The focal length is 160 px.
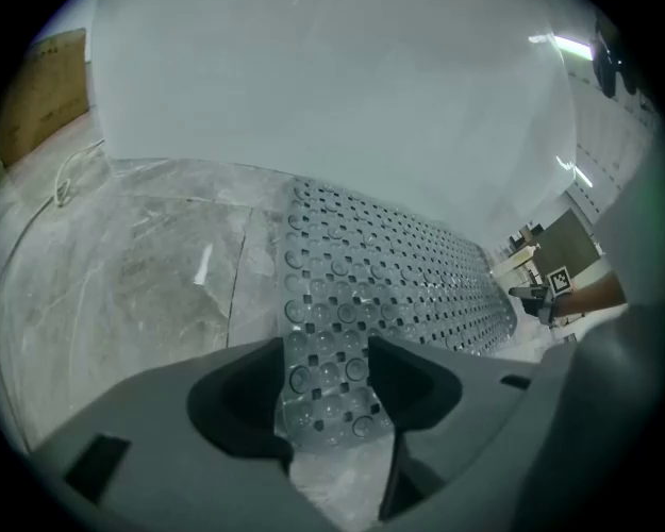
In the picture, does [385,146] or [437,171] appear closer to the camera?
[385,146]

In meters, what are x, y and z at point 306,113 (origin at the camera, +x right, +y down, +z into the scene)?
(-0.038, -0.235, 0.187)

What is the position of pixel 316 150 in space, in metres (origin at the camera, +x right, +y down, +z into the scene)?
(-0.027, -0.202, 0.243)

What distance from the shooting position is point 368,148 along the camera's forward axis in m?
0.251

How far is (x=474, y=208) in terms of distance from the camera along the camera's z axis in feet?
1.359

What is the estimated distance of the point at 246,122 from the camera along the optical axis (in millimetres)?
178

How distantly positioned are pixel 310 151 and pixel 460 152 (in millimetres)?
327

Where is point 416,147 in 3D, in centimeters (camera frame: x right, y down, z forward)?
(16.6, -23.2, 25.1)

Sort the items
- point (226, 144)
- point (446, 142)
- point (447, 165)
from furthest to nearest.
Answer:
point (447, 165) → point (446, 142) → point (226, 144)

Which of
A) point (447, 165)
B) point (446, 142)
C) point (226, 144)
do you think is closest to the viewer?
point (226, 144)

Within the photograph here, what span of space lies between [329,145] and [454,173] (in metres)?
0.312

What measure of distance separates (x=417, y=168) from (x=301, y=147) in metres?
0.246

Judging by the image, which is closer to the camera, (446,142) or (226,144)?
(226,144)

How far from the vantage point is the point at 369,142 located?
241 millimetres

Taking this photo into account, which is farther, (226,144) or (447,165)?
(447,165)

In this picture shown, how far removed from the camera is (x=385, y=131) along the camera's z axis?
8.84 inches

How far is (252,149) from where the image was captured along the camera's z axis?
21.6 centimetres

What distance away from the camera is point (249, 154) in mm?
221

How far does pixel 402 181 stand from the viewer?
32.0 cm

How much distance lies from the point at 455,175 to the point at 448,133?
12.0 centimetres

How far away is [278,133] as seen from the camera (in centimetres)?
20.5

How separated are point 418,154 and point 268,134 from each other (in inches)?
11.27

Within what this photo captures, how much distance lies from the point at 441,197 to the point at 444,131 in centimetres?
18.5
